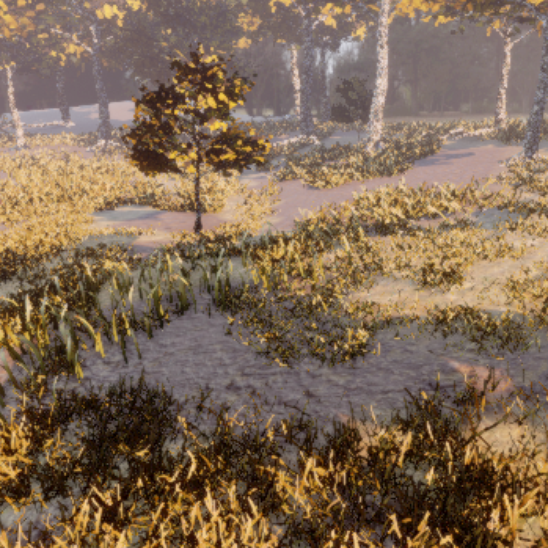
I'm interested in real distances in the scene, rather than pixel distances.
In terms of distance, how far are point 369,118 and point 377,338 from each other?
121 feet

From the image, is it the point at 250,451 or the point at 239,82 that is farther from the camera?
the point at 239,82

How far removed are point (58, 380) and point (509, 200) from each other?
15.9 m

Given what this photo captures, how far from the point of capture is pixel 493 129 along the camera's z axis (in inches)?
1508

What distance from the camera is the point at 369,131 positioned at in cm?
4288

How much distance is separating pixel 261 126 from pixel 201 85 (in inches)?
2038

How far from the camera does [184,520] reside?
5851mm

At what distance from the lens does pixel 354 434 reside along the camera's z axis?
6.64 meters

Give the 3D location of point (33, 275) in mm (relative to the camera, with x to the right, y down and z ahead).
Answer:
(-8154, -66, 19282)

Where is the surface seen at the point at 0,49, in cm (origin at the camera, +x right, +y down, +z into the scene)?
(-3133, -2662, 6285)

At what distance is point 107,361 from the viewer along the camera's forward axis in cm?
1116

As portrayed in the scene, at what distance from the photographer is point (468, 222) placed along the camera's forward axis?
16440 mm

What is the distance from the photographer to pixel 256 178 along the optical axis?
3699 cm

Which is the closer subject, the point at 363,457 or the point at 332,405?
the point at 363,457

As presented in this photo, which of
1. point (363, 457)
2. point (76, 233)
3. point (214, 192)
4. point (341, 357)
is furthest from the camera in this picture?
point (214, 192)

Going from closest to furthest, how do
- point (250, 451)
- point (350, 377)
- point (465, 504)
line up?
1. point (465, 504)
2. point (250, 451)
3. point (350, 377)

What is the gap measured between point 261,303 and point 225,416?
445 centimetres

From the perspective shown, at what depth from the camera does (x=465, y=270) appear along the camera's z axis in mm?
12109

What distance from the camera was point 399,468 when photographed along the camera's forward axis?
19.3 ft

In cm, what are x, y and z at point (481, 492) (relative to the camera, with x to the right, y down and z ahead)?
(223, 231, 527)

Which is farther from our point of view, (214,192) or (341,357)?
(214,192)

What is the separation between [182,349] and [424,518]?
6929 millimetres

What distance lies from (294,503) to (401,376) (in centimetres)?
288
